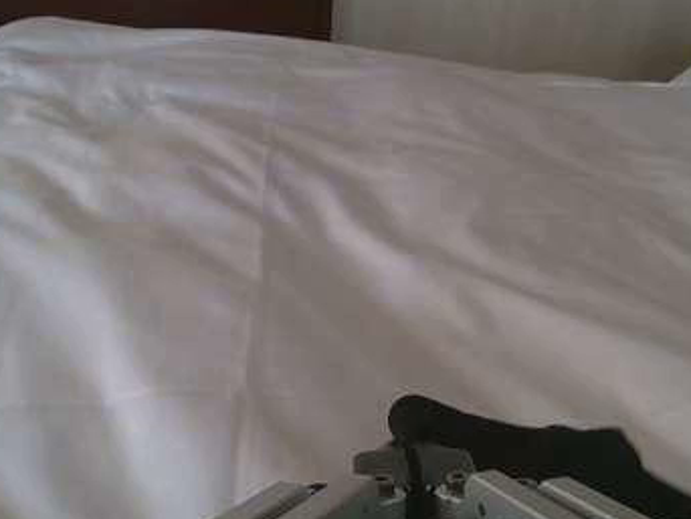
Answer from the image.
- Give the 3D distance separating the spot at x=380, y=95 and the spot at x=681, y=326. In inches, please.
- Approx. 20.2 in.
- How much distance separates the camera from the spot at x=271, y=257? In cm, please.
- Approx. 55.7 cm.
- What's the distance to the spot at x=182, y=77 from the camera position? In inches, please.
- Approx. 36.2 in.
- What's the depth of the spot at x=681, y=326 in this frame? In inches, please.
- Approx. 19.9 in.
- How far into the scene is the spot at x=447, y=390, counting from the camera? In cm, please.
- Approx. 44.9 cm.
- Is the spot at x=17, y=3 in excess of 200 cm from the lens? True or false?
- True.
